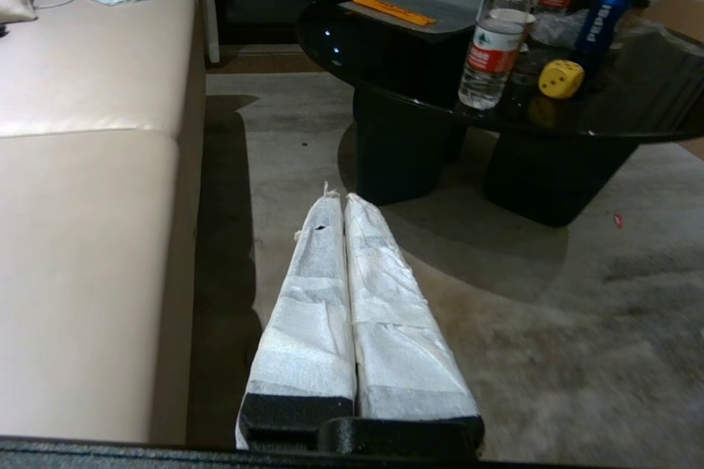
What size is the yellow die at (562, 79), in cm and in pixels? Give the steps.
True span: about 6.4 cm
Opposite edges: (543, 70), (578, 87)
Span in the image = sqrt((578 - 543)^2 + (87 - 70)^2) = 39 px
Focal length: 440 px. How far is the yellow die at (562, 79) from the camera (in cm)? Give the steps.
Depth = focal length * true span / span in the image = 440 * 6.4 / 39 = 72.2 cm
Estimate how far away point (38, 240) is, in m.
0.443
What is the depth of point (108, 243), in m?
0.448
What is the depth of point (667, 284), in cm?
101.4
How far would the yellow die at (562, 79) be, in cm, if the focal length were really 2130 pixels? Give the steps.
Depth = focal length * true span / span in the image = 2130 * 6.4 / 39 = 349.5 cm
